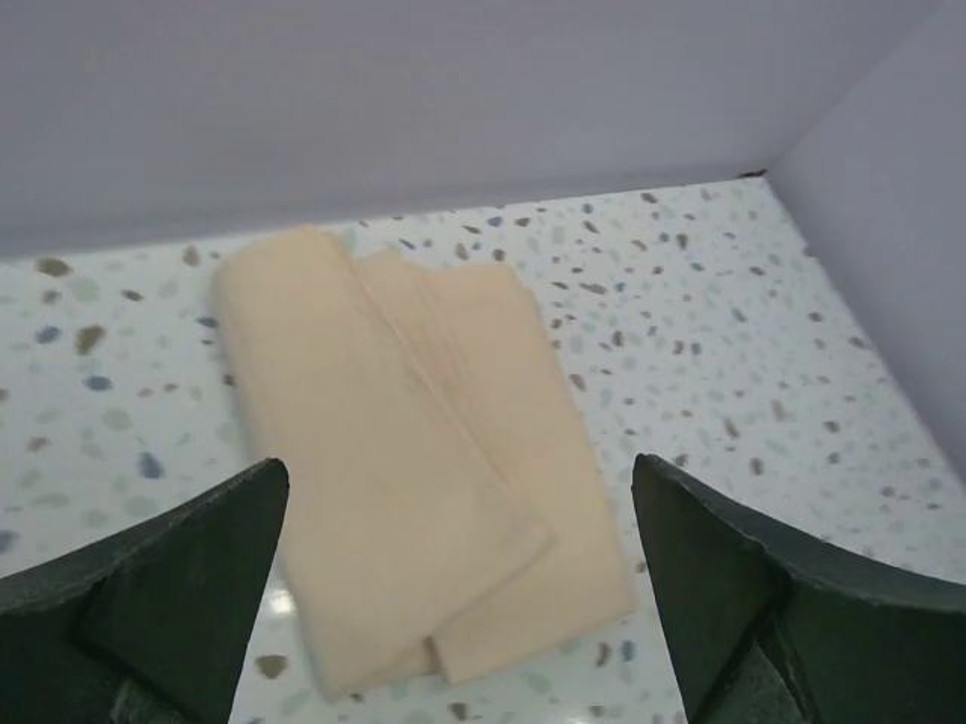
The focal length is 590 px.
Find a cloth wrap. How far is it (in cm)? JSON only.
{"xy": [393, 436], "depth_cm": 44.1}
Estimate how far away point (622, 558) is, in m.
0.484
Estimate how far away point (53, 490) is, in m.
0.379
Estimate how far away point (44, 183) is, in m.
0.406
